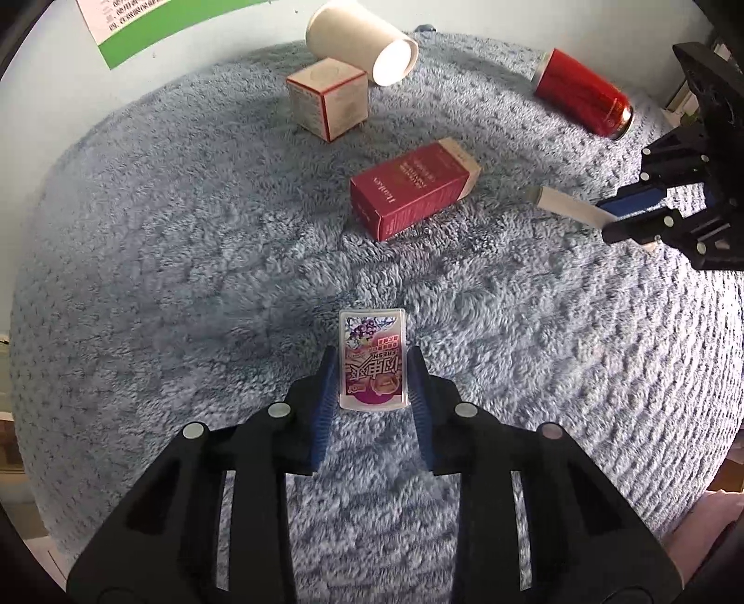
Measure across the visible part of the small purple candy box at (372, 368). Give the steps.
Actual size ≈ 4.3 cm
Edge pixels: (371, 309), (373, 412)
Size in pixels = √((373 − 371)² + (412 − 309)²) = 103 px
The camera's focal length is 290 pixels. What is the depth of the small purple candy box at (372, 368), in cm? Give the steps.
Distance from the camera = focal length × actual size / size in pixels = 290 × 4.3 / 103 = 12.1 cm
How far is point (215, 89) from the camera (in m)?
0.206
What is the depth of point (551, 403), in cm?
12.9
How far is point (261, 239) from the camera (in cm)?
15.2
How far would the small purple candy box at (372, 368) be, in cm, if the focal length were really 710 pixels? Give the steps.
Distance from the camera = focal length × actual size / size in pixels = 710 × 4.3 / 103 = 29.6 cm
